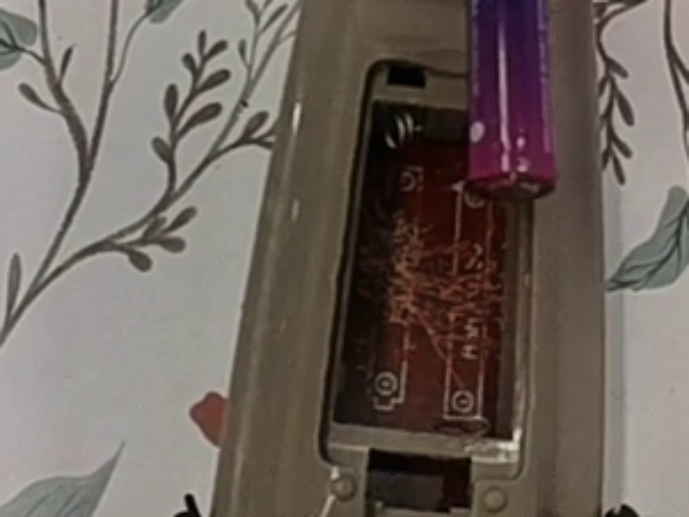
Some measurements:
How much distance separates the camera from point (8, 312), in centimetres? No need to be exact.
12 cm or so.

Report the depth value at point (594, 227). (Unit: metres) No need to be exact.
Estimated at 0.11 m.

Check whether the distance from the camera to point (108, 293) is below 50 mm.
No.

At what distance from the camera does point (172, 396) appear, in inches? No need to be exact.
Approximately 5 in.

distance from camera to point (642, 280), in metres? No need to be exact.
That's 0.12 m.

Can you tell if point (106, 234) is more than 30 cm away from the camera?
No.

